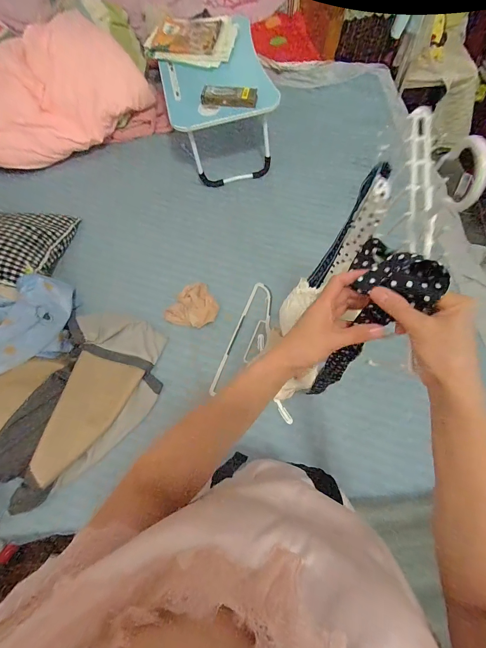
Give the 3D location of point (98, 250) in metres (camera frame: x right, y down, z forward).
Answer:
(-0.548, -0.278, 1.123)

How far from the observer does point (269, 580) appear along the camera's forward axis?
0.755 feet

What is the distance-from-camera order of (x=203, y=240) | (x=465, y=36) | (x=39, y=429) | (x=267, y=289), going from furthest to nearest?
(x=465, y=36), (x=203, y=240), (x=267, y=289), (x=39, y=429)

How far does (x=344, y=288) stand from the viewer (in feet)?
1.171

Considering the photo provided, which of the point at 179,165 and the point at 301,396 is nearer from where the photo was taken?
the point at 301,396

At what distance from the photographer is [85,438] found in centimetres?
82.2

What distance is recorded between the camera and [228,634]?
0.186 meters

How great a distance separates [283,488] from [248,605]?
160 millimetres

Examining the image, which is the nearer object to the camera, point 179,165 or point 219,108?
point 219,108

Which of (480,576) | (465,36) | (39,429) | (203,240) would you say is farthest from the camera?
(465,36)

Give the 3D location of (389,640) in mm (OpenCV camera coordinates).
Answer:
(95, 205, 192)

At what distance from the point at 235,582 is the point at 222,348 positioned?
74.8cm

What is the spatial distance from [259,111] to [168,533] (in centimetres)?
117.7

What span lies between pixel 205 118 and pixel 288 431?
1077 millimetres

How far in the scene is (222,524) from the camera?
0.908 ft

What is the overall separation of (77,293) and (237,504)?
938mm

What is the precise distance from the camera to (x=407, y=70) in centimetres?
153.2

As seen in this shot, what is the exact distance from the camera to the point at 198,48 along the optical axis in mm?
1129

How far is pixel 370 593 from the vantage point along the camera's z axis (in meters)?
0.223

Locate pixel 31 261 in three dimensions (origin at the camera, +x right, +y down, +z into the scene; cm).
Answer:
(-68.7, -20.3, 96.4)

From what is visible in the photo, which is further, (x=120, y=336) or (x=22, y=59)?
(x=22, y=59)

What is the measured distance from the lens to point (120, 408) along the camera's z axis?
0.872 metres

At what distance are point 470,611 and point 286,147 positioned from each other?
133.6 cm
